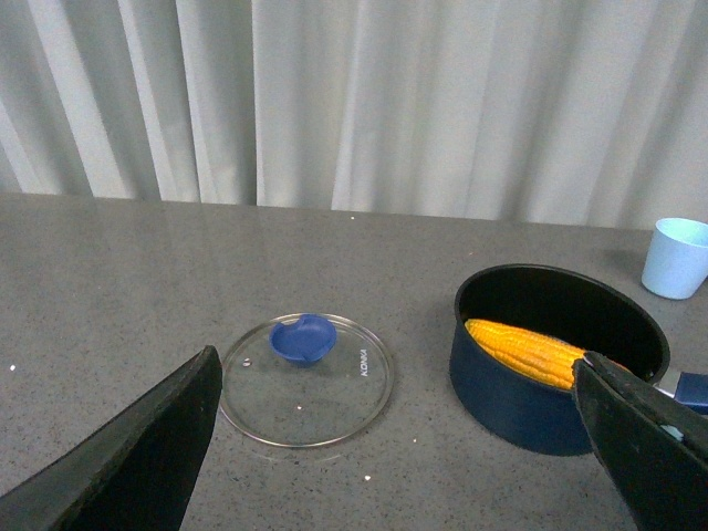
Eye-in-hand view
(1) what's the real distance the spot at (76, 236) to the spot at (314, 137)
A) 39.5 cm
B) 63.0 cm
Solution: A
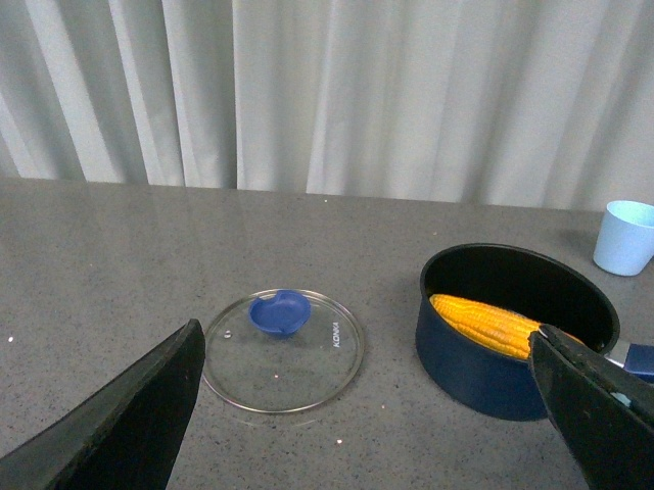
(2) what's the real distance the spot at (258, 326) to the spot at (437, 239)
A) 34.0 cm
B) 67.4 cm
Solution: A
